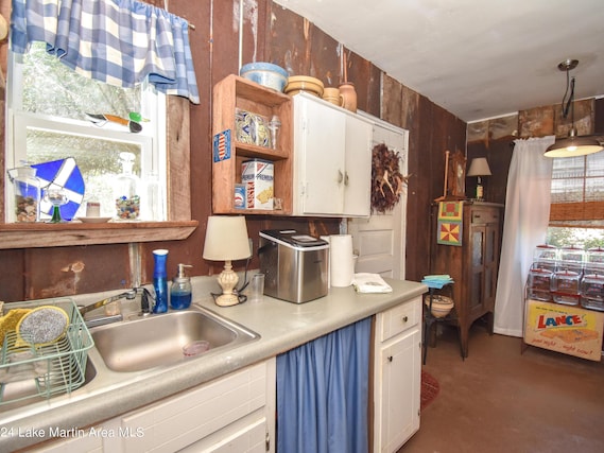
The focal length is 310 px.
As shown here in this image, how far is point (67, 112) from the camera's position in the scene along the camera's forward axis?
1.26m

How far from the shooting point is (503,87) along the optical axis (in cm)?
276

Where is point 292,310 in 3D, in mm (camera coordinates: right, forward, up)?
(-39, 1325, -359)

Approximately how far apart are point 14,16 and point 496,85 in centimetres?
322

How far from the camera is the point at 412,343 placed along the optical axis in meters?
1.64

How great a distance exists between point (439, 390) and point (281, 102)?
2.28 metres

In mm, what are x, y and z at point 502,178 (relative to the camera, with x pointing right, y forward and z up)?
(2342, 3505, 556)

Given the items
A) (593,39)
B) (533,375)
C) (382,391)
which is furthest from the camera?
(533,375)

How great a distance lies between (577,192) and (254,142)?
3354 mm

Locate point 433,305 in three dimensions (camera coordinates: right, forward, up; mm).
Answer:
(1210, 2783, -721)

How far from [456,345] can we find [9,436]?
3.34 meters

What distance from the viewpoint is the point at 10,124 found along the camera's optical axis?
114 centimetres

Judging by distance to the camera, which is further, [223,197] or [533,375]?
[533,375]

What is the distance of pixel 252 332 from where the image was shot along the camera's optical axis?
1056mm

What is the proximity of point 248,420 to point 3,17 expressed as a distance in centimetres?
124

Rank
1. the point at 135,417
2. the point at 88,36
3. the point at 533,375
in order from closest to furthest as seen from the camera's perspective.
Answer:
the point at 135,417 → the point at 88,36 → the point at 533,375

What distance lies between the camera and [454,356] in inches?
111

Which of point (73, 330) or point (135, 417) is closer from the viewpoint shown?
point (135, 417)

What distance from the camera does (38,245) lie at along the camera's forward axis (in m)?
1.08

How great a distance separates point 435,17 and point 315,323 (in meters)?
1.89

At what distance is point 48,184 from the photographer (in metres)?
1.20

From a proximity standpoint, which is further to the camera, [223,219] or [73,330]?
[223,219]

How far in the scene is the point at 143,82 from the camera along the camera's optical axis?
1308 millimetres
